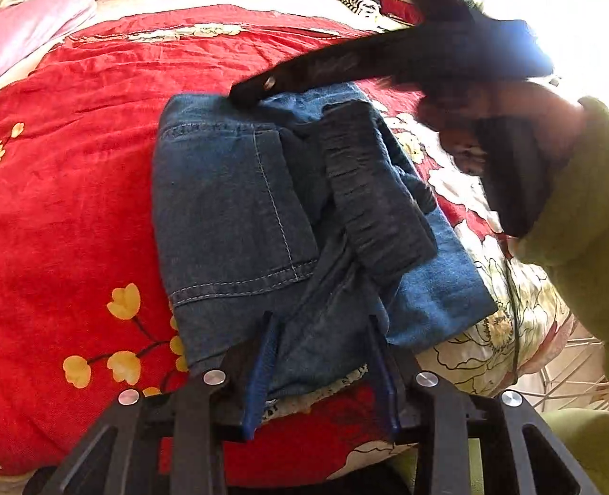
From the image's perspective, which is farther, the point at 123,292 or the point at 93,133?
the point at 93,133

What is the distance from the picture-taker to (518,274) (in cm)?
21.6

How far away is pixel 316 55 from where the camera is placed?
9.8 cm

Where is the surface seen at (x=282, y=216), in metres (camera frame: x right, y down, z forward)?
(-0.010, -0.014, 0.133)

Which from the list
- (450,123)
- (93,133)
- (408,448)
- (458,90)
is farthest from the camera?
(93,133)

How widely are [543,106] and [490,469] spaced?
0.131 metres

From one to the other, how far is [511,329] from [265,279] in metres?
0.199

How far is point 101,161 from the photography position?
0.549 feet

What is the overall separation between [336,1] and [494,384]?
5.612ft

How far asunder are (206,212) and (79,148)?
0.497ft

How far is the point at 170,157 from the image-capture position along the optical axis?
0.465 feet

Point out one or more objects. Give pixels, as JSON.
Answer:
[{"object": "red bedspread", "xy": [62, 204]}]

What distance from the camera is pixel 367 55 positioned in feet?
0.292

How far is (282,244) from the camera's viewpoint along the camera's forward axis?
0.128 meters

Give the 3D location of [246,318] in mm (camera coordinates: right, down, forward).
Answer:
(-23, 28, 113)

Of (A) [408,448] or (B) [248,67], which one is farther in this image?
(B) [248,67]

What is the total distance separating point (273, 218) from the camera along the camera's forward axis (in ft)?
0.434

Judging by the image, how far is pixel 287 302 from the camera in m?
0.118
